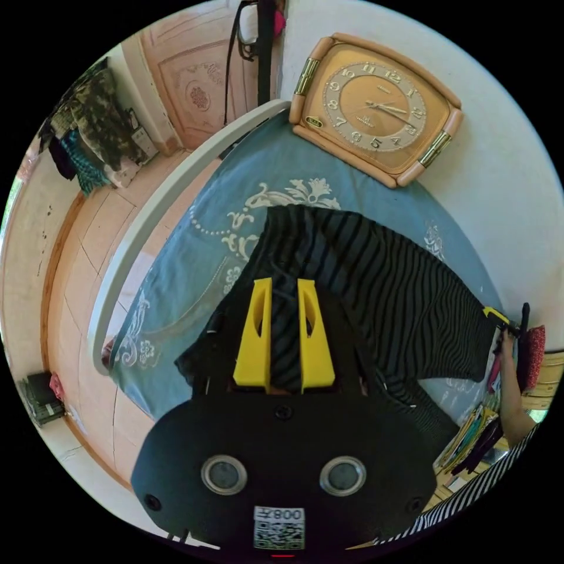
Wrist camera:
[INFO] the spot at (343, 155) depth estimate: 36.4 centimetres
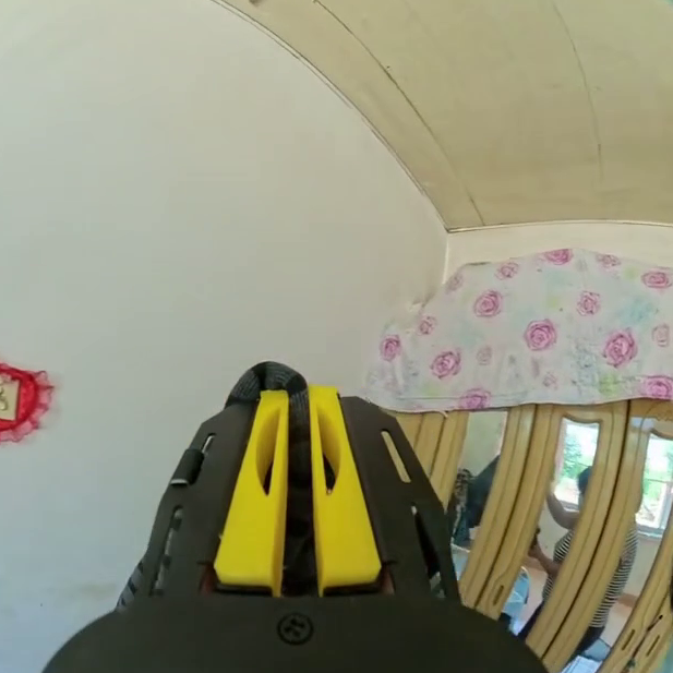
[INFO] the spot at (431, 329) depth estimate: 129.5 centimetres
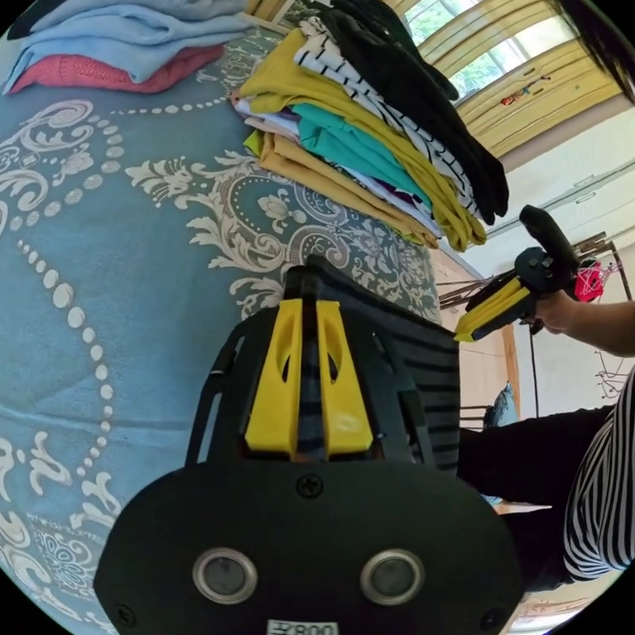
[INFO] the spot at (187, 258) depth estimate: 18.5 centimetres
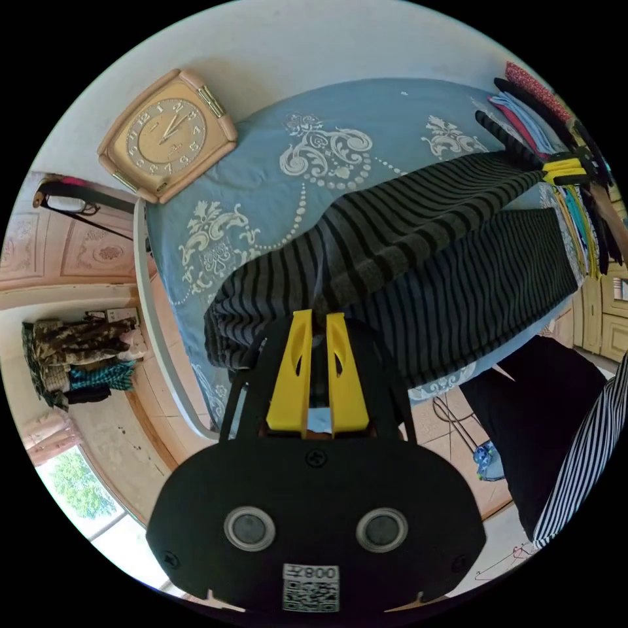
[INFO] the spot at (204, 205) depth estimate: 43.3 centimetres
